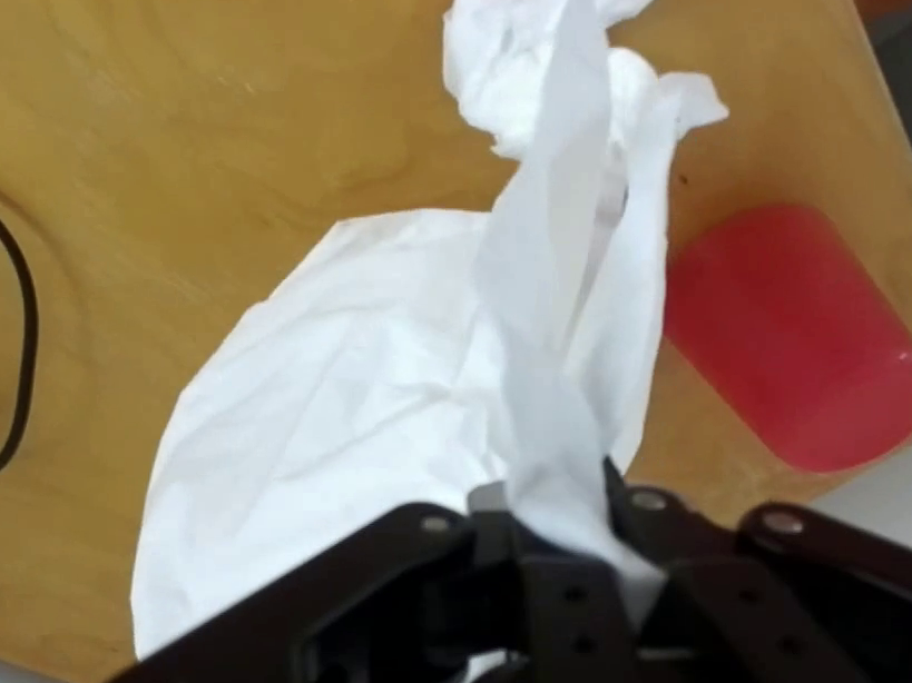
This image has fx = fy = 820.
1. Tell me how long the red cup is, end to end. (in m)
0.103 meters.
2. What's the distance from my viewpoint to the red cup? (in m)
0.284 meters.
